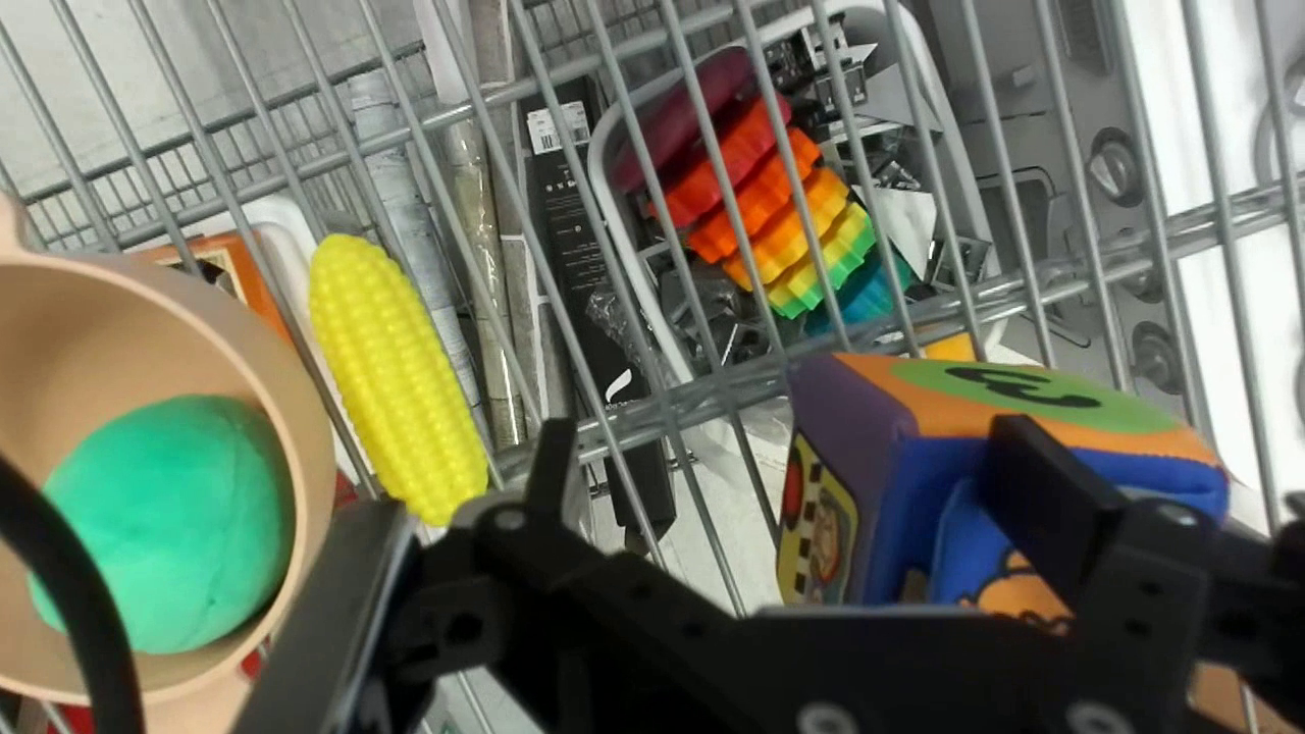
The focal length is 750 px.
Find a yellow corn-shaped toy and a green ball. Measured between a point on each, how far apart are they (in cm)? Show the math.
Yellow corn-shaped toy: at (393, 373), depth: about 20.9 cm
Green ball: at (168, 524), depth: about 18.1 cm
Offset in the image plane: about 5.8 cm
Depth offset = 20.9 - 18.1 = 2.8 cm
Straight-line distance = sqrt(offset in the image plane^2 + depth offset^2) = sqrt(5.8^2 + 2.8^2) = 6.4 cm
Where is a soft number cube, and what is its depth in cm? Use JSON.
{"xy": [868, 459], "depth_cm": 17.4}
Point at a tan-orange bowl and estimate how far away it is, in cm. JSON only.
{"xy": [240, 346], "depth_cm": 18.1}
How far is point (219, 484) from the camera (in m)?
0.188
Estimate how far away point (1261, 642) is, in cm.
11.3
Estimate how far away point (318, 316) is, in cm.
20.8
